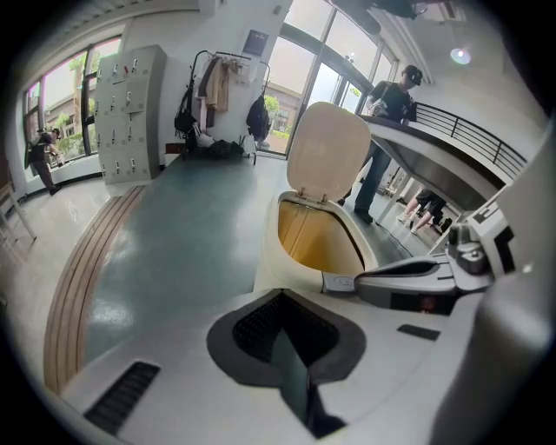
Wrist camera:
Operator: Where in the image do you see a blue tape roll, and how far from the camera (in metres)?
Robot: This image doesn't seem to have a blue tape roll in it.
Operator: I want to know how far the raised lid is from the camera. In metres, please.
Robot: 0.28 meters
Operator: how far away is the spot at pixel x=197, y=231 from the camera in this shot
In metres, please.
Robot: 0.63 meters
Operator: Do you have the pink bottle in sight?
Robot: No
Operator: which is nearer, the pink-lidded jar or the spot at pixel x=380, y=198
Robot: I'd need a view that shows the pink-lidded jar, and this one doesn't.
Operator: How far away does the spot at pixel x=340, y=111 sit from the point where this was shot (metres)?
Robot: 0.22 meters
